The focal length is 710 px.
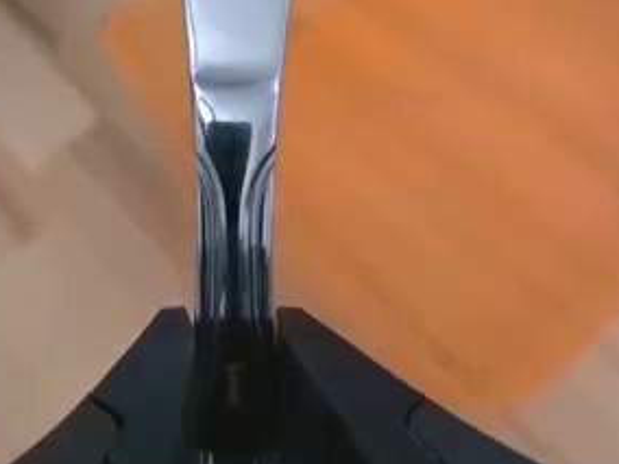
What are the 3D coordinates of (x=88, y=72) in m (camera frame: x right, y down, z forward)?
(-0.104, -0.075, 0.319)

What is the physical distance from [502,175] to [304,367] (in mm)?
222

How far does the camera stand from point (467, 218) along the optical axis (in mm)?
285

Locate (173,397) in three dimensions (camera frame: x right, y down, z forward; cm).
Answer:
(-1.4, 1.7, 7.3)

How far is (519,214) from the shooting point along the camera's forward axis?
28.5 cm

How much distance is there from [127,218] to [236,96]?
0.648 feet

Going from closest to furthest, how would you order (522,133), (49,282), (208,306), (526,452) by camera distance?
(208,306)
(526,452)
(49,282)
(522,133)

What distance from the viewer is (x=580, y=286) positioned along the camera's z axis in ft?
0.896

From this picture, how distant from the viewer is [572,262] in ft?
0.909

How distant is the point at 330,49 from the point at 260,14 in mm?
224

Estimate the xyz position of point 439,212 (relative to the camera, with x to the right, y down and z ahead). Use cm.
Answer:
(4.8, -0.8, 28.6)

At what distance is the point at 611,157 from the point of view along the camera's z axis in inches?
11.61

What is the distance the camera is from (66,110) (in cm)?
31.1

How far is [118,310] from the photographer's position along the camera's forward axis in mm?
271

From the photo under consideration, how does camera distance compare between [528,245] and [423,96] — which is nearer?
[528,245]

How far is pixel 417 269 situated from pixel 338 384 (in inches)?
7.79

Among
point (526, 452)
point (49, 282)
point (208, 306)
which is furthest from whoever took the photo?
point (49, 282)

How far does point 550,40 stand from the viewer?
0.318 metres

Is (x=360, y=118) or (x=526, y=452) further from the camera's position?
(x=360, y=118)

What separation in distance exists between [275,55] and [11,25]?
283 mm

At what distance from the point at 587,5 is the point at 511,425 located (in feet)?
0.603

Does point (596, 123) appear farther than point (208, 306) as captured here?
Yes

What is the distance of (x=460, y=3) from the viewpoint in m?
0.328
